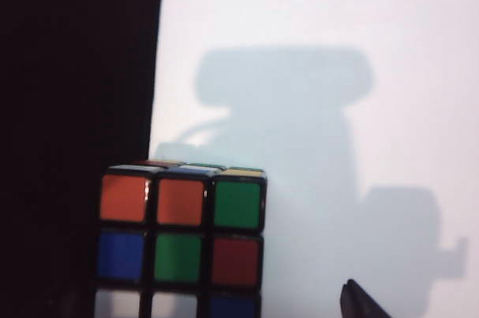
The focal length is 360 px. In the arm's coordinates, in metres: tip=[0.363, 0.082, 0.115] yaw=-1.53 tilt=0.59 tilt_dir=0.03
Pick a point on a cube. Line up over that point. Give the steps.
Cube: pixel (177, 264)
Spot straight below the gripper: (217, 268)
Error right in the picture ≈ -0.013 m
Error up in the picture ≈ 0.002 m
Picture right, in the arm's axes = (cos(yaw), sin(yaw)) = (cos(-1.53), sin(-1.53)) = (0.041, -0.999)
Picture up, in the arm's axes = (-sin(yaw), cos(yaw)) = (0.999, 0.041)
Move = error right × picture right + error up × picture up = -0.013 × (0.041, -0.999) + 0.002 × (0.999, 0.041) = (0.001, 0.013) m
New position = tip + move = (0.363, 0.082) + (0.001, 0.013) = (0.364, 0.095) m
Length of the move = √(0.001² + 0.013²) = 0.013 m
Already lined up (within 0.02 m)? 0.013 < 0.02, so yes
